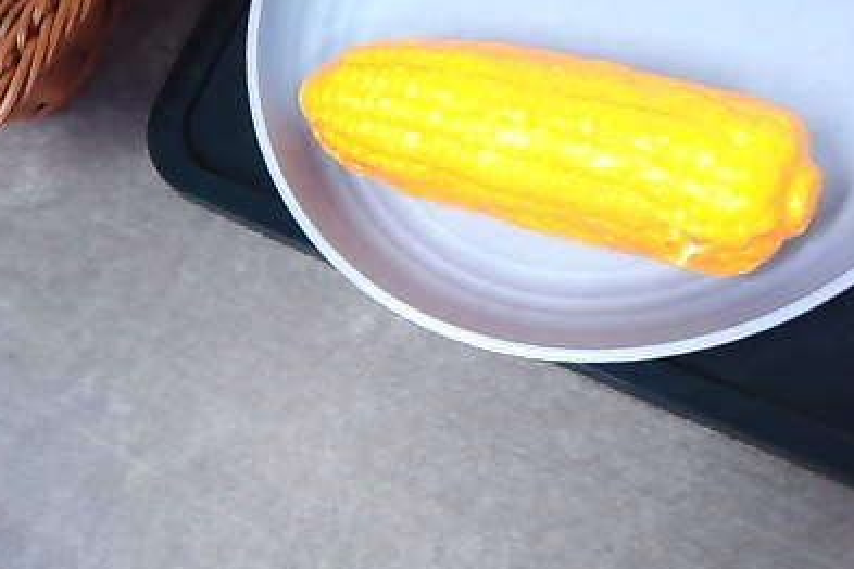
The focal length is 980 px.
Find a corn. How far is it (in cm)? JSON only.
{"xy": [598, 153], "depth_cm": 23.7}
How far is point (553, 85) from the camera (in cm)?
24.6
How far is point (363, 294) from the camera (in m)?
0.295
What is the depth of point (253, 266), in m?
0.307
